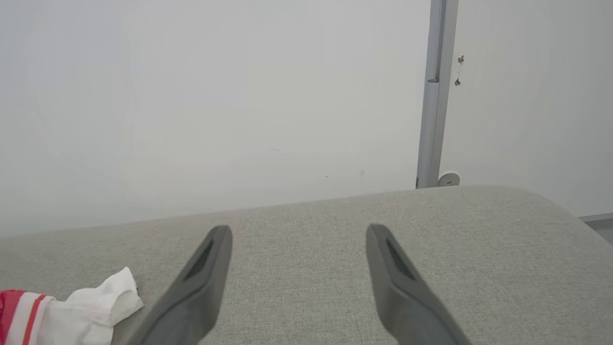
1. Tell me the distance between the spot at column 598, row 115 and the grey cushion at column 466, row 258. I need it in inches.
approximately 24.6 in
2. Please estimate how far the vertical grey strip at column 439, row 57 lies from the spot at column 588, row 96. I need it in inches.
approximately 13.4 in
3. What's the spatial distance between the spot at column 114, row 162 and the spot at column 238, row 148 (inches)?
approximately 8.6 in
